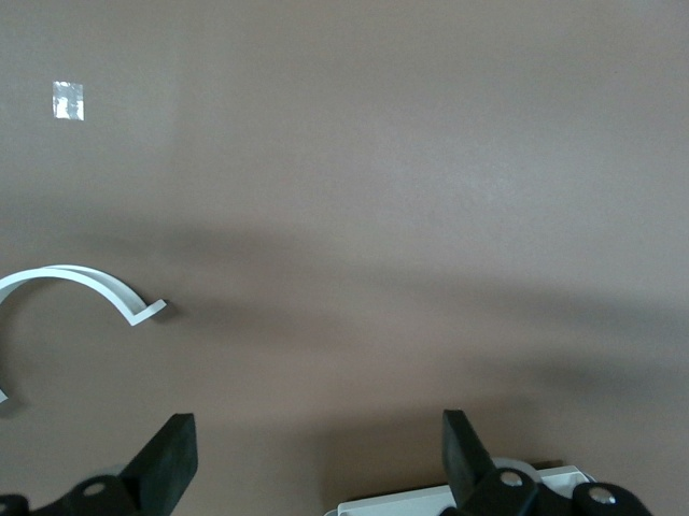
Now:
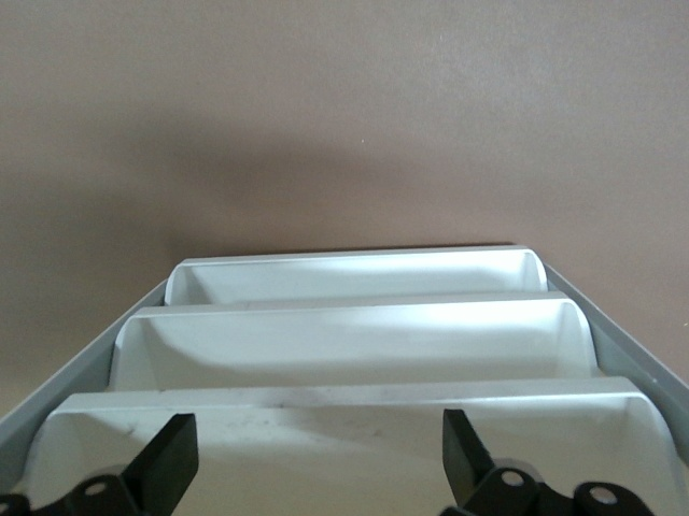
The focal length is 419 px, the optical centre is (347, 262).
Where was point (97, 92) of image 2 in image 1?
[282, 397]
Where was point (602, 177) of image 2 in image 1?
[612, 415]
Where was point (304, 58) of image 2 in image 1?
[421, 366]
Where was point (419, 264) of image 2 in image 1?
hidden
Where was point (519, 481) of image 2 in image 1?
on the gripper
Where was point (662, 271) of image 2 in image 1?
[664, 471]
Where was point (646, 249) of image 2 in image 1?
[650, 457]
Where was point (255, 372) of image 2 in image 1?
out of view
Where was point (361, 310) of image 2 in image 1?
out of view
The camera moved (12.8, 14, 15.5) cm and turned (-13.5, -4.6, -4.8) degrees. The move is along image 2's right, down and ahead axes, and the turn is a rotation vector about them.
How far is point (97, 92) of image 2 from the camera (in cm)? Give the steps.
Same point in image 1: (282, 397)
Lens distortion: small
Corrected for the turn = (282, 397) rotated by (13.5, 4.6, 4.8) degrees = (312, 289)
Disparity in x = 312 - 97 = 215 px
Pixels from centre = 312 - 347 = -35 px
Depth = (focal length * move right - pixels from centre * move ahead) / disparity = (419 * 12.8 - (-35) * 15.5) / 215 = (5363.2 - (-542.5)) / 215 = 5905.7 / 215 = 27.5 cm
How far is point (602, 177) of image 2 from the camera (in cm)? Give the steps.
Same point in image 1: (612, 415)
Lens distortion: small
Corrected for the turn = (612, 415) rotated by (13.5, 4.6, 4.8) degrees = (633, 338)
Disparity in y = 338 - 177 = 161 px
Pixels from centre = 338 - 262 = 76 px
Depth = (focal length * move down - pixels from centre * move ahead) / disparity = (419 * 14 - 76 * 15.5) / 161 = (5866 - 1178) / 161 = 4688 / 161 = 29.1 cm
